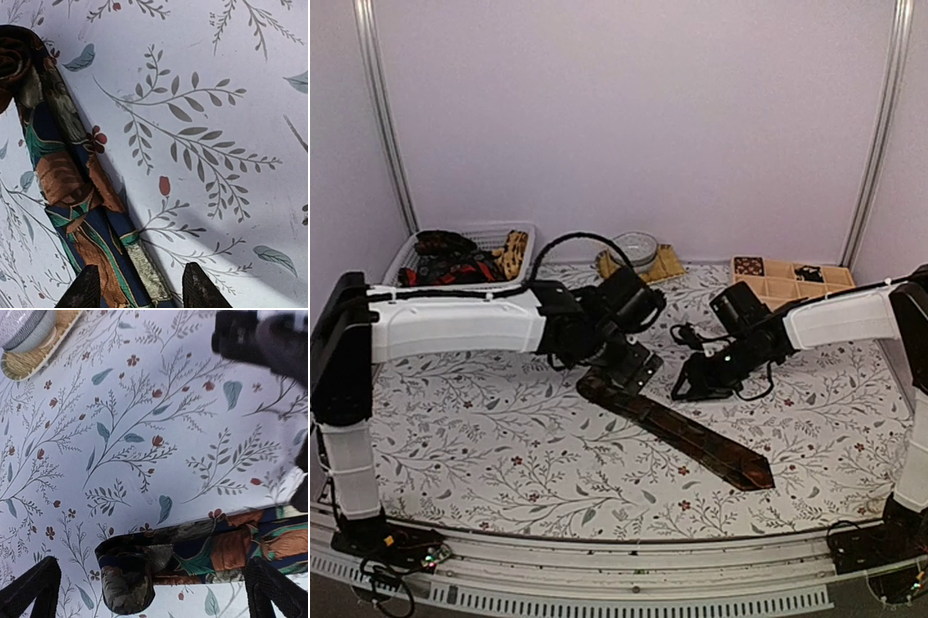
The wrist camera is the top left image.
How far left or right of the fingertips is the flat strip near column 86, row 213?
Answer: Left: 0.029 m.
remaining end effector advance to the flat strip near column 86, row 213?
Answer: 0.038 m.
